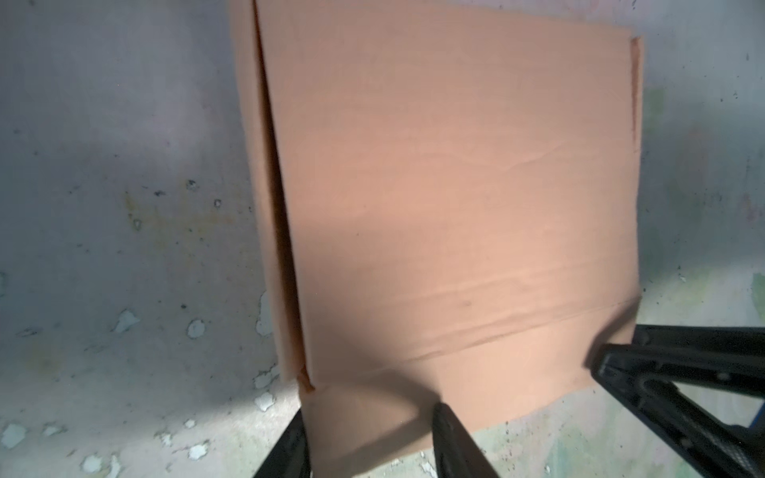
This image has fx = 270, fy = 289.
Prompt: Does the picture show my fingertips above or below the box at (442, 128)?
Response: below

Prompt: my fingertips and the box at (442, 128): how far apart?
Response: 9.3 centimeters

